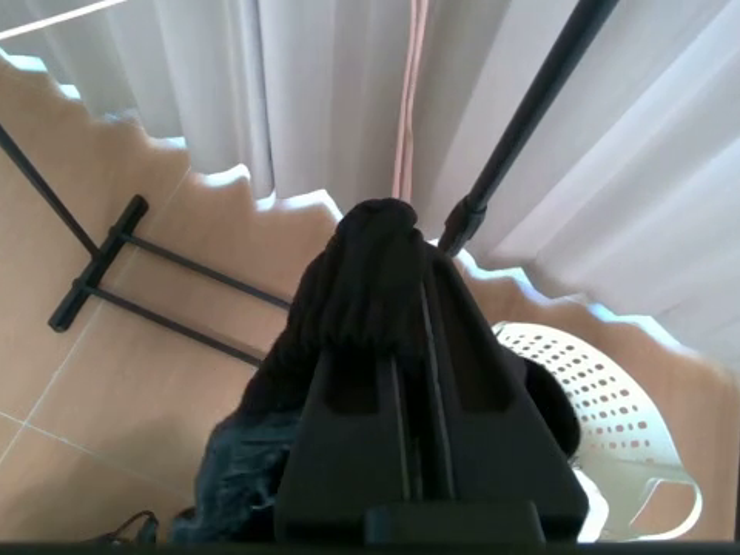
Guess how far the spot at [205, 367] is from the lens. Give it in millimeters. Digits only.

1240

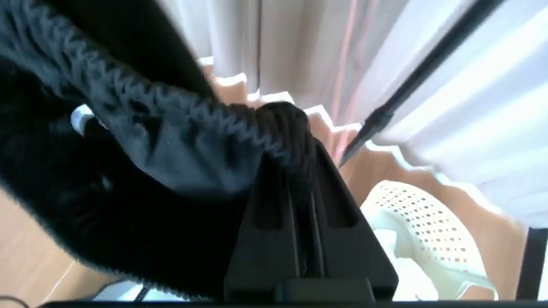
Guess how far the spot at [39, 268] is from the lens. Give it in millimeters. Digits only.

1089

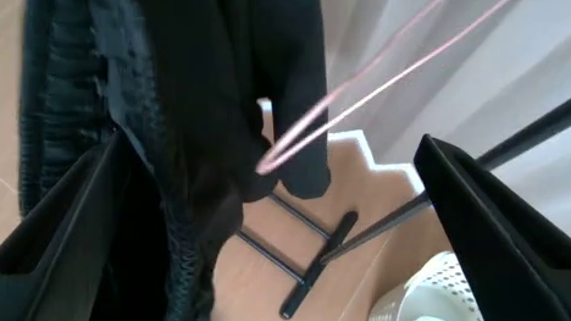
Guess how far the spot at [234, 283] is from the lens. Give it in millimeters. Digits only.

1226

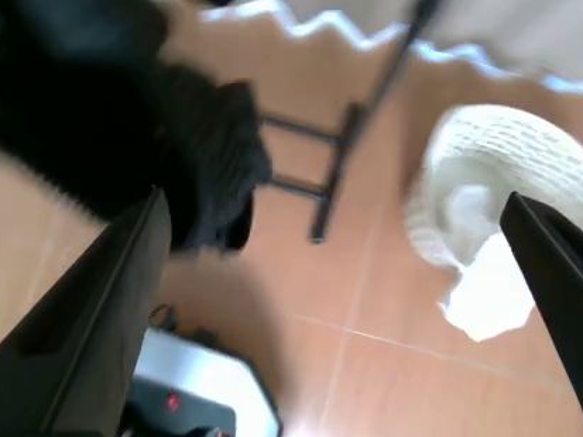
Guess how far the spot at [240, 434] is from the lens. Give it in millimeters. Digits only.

962

